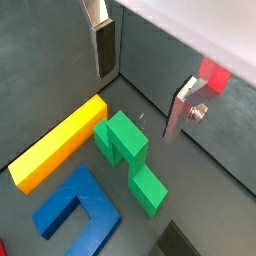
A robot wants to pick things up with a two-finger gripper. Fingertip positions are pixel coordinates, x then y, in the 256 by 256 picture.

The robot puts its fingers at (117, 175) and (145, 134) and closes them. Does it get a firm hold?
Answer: Yes

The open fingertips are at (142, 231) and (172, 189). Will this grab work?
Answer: No

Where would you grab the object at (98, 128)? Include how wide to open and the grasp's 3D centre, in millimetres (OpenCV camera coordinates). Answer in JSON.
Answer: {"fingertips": [[108, 162], [142, 131]], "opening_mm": 72, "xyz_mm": [2, 21, 255]}

